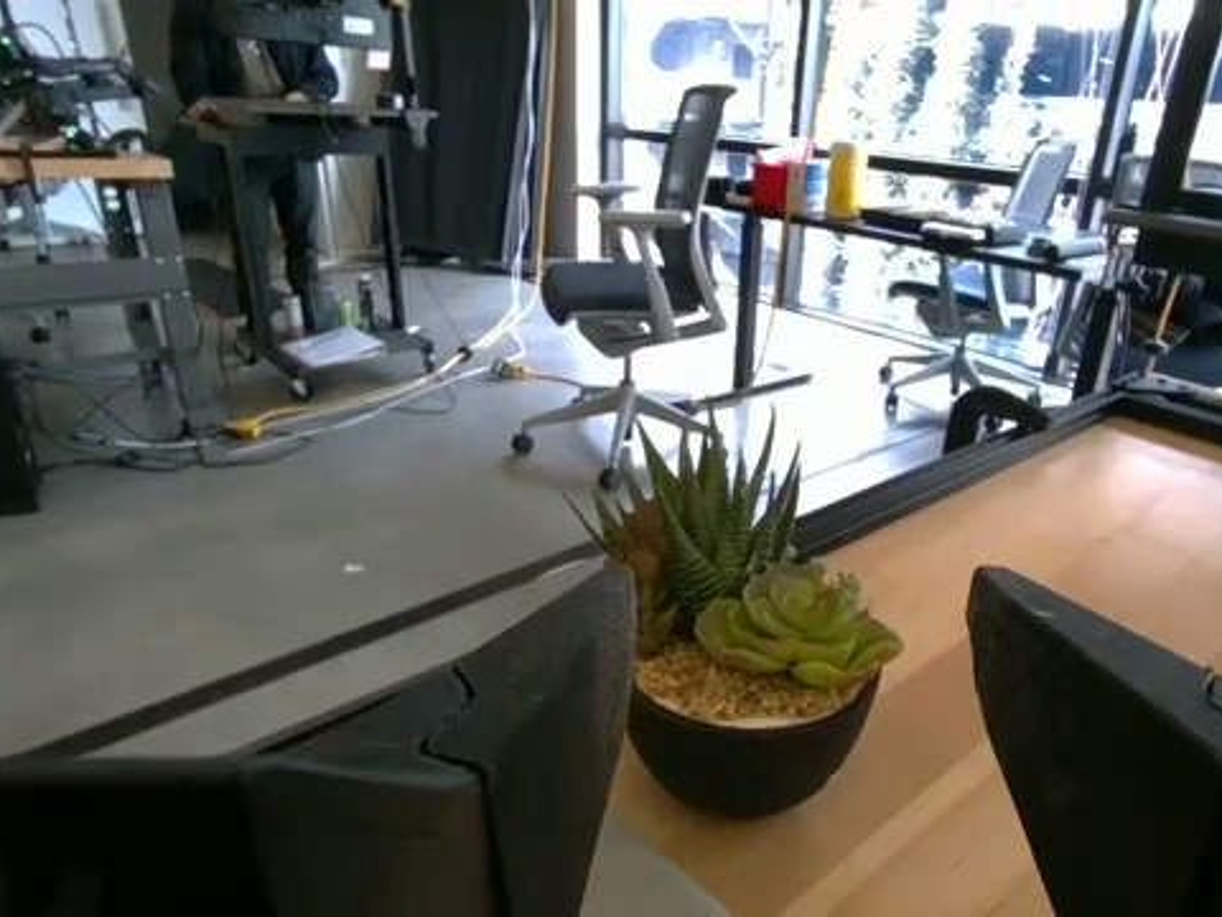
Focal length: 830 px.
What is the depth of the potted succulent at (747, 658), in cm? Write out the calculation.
Actual span ≈ 13.0 cm
Endpoints: (652, 487), (819, 788)
Span in pixels = √((819 − 652)² + (788 − 487)²) = 344 px
Distance = focal length × actual span ÷ span in pixels = 830 × 13.0 ÷ 344 = 31.4 cm
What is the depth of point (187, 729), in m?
1.500
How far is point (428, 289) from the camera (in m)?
4.529
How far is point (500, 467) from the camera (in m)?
2.623
